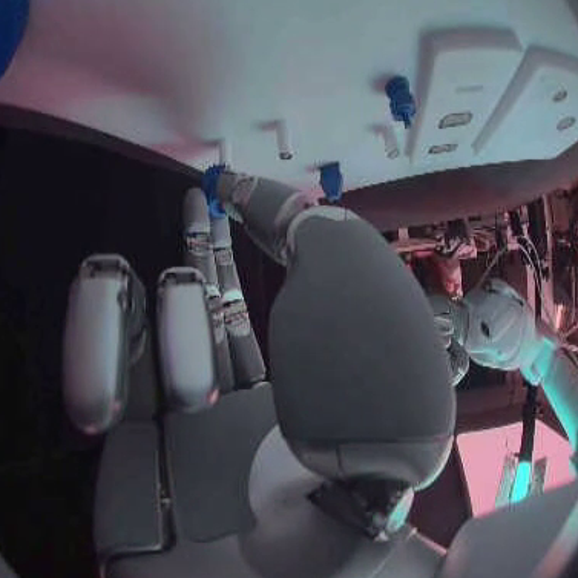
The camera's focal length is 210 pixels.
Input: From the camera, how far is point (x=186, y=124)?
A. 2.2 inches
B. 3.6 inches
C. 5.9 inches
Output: B
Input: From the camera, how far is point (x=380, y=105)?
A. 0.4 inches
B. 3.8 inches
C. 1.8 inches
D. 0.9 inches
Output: B
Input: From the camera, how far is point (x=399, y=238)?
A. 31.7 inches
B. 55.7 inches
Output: B
